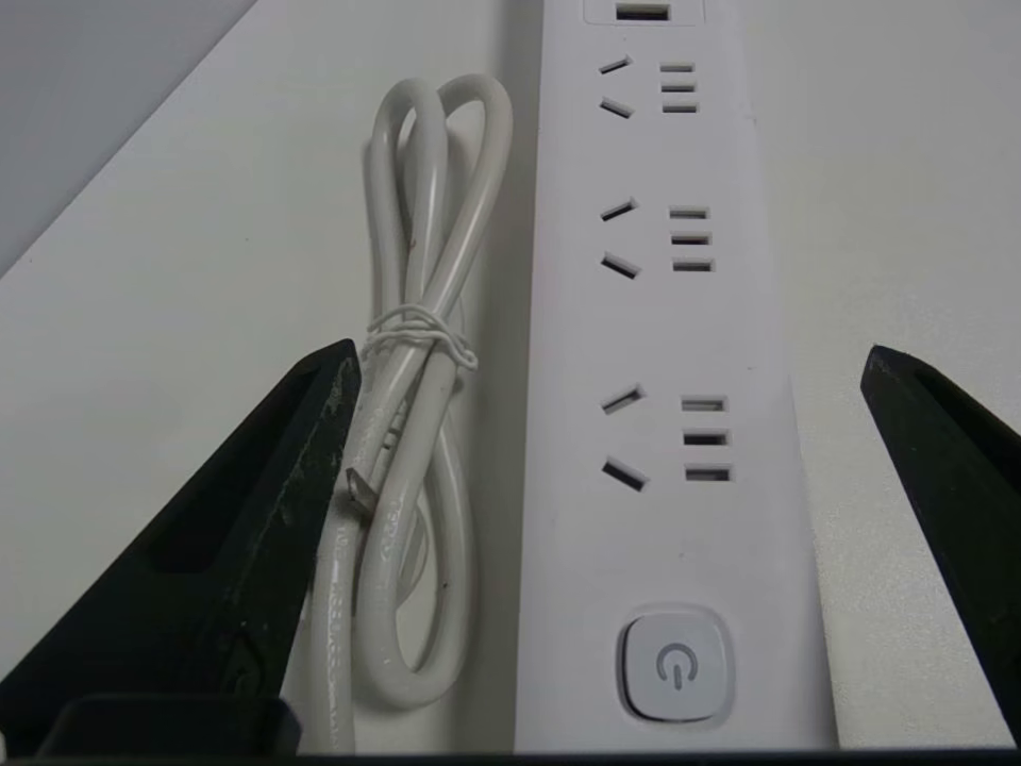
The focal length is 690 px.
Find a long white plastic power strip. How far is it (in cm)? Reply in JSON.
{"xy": [666, 350], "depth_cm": 12.5}
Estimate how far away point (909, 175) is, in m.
0.188
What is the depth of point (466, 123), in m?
0.187
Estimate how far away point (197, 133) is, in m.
0.193
